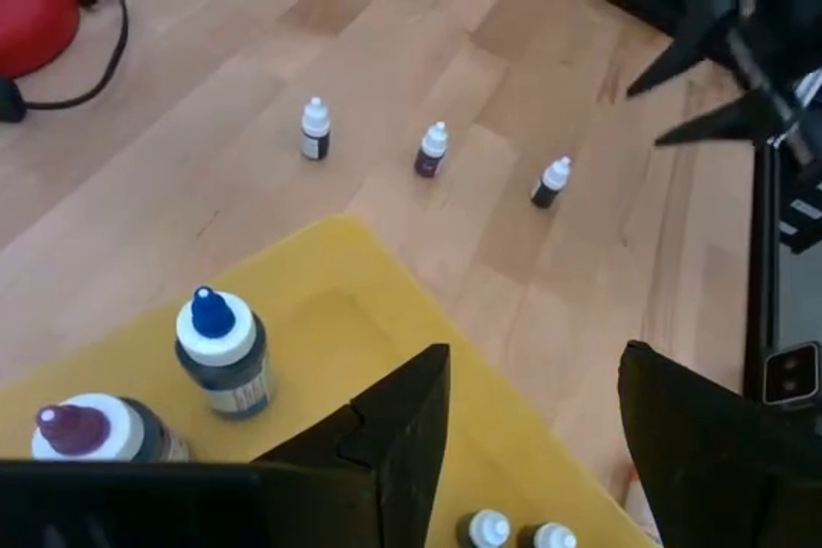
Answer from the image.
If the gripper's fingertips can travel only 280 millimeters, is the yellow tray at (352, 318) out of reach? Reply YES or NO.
NO
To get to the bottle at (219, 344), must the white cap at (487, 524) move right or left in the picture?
left
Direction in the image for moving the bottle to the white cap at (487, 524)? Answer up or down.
down
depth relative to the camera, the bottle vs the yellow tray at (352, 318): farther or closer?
closer
